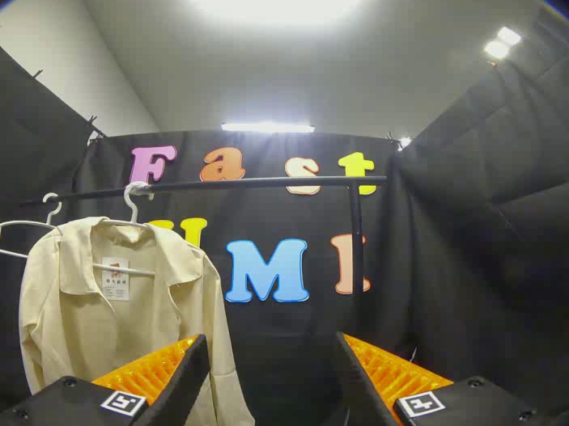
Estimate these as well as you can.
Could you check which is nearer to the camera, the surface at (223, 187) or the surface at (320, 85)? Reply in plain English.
Looking at the surface at (223, 187) and the surface at (320, 85), the camera sits closer to the surface at (223, 187).
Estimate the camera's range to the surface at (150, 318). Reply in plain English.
The camera sees the surface at (150, 318) at a depth of 387 mm.
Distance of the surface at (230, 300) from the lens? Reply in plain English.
From the viewpoint of this photo, the surface at (230, 300) is 967 mm away.
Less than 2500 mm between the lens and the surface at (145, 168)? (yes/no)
yes
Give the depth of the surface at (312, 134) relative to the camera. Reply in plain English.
The distance between the lens and the surface at (312, 134) is 1387 mm.
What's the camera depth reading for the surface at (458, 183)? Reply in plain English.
From the lens, the surface at (458, 183) is about 751 mm away.
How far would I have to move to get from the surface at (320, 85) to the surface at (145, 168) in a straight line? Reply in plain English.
The direct distance between the surface at (320, 85) and the surface at (145, 168) works out to 2025 mm.
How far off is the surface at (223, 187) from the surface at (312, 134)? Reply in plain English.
The actual distance between the surface at (312, 134) and the surface at (223, 187) is close to 1087 mm.
